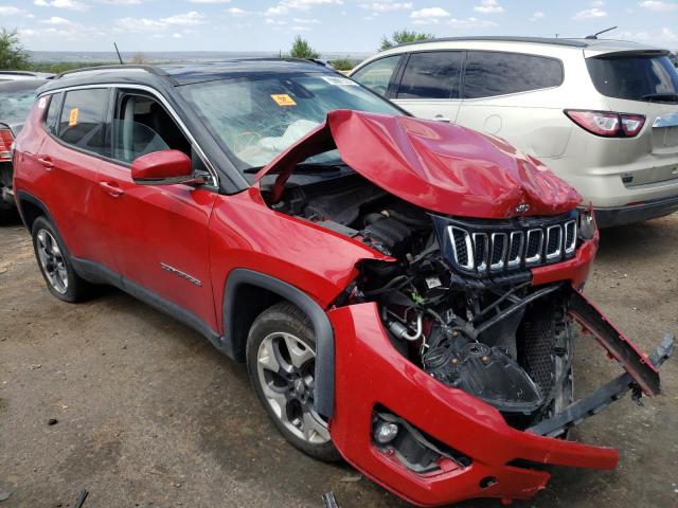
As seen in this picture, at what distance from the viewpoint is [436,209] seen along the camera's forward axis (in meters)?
2.21

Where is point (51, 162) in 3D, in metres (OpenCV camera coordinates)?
(-2.00, -0.64, 3.97)

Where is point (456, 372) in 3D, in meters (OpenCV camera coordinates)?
(0.42, 0.43, 2.07)

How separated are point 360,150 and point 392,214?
1.12ft

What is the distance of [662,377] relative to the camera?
3256 mm

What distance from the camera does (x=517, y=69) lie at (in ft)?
16.9

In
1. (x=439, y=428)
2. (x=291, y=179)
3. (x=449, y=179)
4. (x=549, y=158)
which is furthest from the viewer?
(x=549, y=158)

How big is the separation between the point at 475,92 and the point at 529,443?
165 inches

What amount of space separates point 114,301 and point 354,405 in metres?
3.07

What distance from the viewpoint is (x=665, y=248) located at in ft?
17.6

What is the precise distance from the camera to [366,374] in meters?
2.07

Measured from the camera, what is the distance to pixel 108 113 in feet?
11.8

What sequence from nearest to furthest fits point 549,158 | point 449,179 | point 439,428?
point 439,428 → point 449,179 → point 549,158

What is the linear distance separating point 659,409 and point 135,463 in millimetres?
2656

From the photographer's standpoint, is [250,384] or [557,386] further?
[250,384]

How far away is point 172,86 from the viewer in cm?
312

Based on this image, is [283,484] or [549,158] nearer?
[283,484]

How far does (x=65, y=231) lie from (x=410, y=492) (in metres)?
3.14

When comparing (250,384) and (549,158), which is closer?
(250,384)

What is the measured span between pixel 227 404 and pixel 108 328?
1.49 m

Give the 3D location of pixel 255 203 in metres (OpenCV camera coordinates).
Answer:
(-0.38, -0.23, 2.62)

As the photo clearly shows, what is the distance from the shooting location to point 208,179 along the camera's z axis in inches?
112

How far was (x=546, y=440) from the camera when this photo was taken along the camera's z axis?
1.95m
